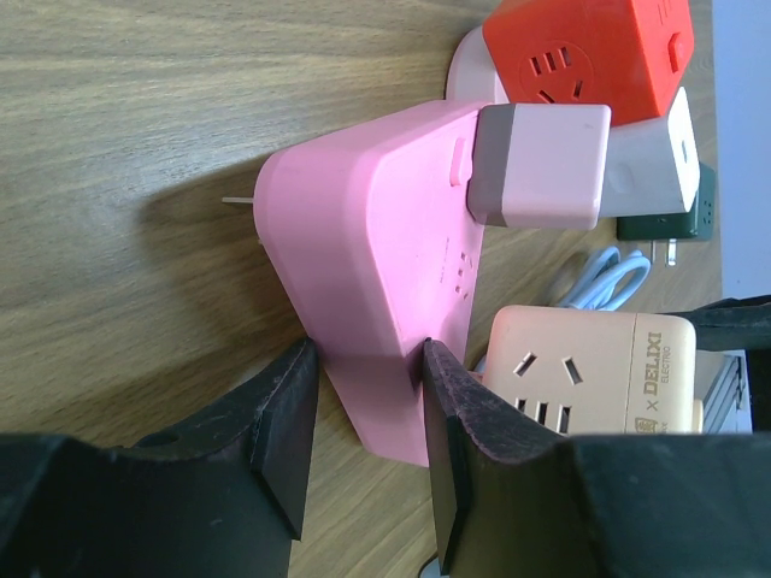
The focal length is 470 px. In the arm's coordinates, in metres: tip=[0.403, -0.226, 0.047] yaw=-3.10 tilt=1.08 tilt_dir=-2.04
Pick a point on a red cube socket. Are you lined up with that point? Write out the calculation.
Red cube socket: pixel (619, 54)
Spot straight below the gripper: (370, 346)
Error right in the picture ≈ 0.089 m
Error up in the picture ≈ 0.106 m
Picture right, in the arm's axes = (cos(yaw), sin(yaw)) = (cos(-3.10), sin(-3.10)) = (-0.999, -0.042)
Picture up, in the arm's axes = (-sin(yaw), cos(yaw)) = (0.042, -0.999)
Move = error right * picture right + error up * picture up = 0.089 * (-0.999, -0.042) + 0.106 * (0.042, -0.999) = (-0.084, -0.110) m
New position = tip + move = (0.403, -0.226) + (-0.084, -0.110) = (0.319, -0.336) m
Length of the move = sqrt((-0.084)^2 + (-0.110)^2) = 0.138 m
Lined up (within 0.02 m)? 0.138 >= 0.02, so no
